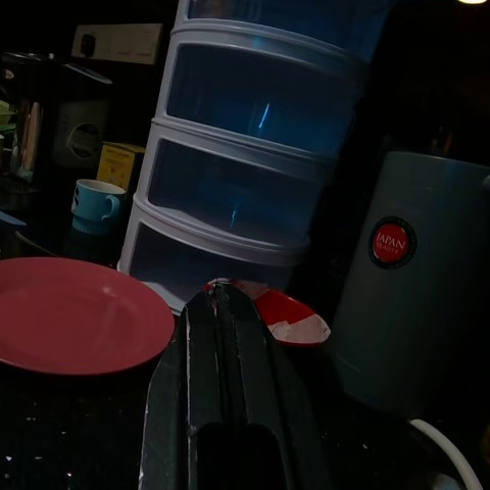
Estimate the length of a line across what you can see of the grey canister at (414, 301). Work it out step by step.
Physical size ~ 23.6 cm
Edge pixels: (380, 408), (460, 162)
Size in pixels = sqrt((460 - 380)**2 + (408 - 162)**2) = 259 px
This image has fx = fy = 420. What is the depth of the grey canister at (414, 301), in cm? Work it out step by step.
Distance from the camera = focal length * physical size / size in pixels = 420 * 23.6 / 259 = 38.3 cm
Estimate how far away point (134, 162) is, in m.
0.737
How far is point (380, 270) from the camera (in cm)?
38.5
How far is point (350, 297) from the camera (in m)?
0.418
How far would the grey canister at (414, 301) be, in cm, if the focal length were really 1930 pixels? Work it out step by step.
Distance from the camera = focal length * physical size / size in pixels = 1930 * 23.6 / 259 = 175.9 cm
